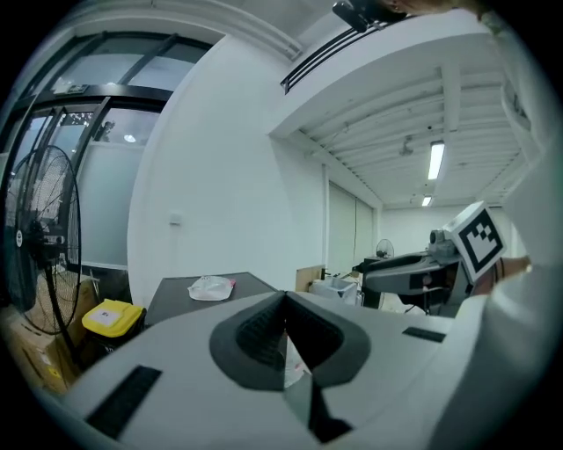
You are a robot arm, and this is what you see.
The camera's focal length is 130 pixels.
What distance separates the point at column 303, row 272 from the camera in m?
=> roughly 1.72 metres
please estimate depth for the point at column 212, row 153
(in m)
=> roughly 1.06 metres
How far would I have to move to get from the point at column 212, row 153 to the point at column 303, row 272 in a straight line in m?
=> roughly 1.73 metres
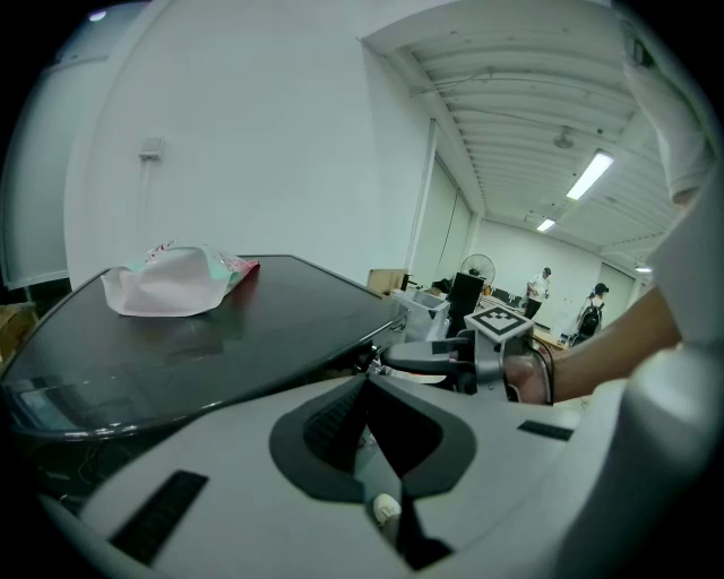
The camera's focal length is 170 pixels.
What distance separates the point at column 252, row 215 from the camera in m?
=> roughly 0.64 metres
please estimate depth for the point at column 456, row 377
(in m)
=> roughly 0.15 metres
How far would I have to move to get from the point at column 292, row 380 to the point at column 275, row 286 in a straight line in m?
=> roughly 0.21 metres
